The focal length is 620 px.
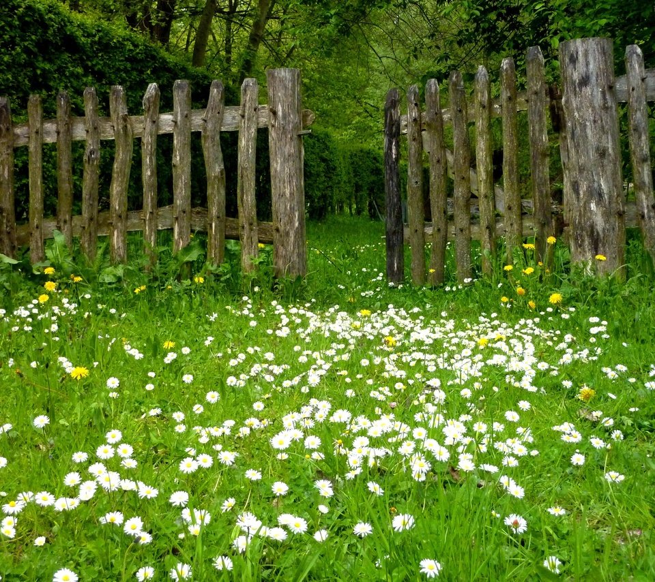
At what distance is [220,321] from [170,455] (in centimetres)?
234

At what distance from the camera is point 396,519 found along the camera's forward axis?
73.6 inches

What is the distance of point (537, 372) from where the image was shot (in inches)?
141

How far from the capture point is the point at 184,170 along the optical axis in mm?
6172

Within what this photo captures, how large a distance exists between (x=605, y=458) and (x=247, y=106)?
4.75m

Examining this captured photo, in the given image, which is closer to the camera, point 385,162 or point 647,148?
point 647,148

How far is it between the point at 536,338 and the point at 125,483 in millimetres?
3140

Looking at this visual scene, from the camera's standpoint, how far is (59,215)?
6359mm

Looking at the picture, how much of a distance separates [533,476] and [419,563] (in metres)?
0.81

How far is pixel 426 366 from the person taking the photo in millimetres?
3781

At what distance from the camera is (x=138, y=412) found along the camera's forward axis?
310cm

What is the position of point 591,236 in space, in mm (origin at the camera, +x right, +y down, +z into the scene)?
(2463, -512, 5805)

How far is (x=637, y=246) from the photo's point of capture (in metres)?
6.84

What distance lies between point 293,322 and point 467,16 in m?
6.25

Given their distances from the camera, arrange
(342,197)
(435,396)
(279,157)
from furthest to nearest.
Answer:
(342,197), (279,157), (435,396)

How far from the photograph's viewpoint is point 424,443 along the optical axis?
2387mm

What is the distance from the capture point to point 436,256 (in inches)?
258

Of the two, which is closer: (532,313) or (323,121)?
(532,313)

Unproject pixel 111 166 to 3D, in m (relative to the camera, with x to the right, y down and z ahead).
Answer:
(-3.00, -1.73, 8.66)

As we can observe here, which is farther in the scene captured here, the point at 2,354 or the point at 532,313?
the point at 532,313

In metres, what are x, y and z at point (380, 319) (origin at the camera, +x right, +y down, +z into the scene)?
(0.43, 0.23, 5.02)

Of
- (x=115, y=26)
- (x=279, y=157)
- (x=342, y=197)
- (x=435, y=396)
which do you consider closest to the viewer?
(x=435, y=396)

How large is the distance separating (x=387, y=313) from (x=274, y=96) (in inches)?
99.0
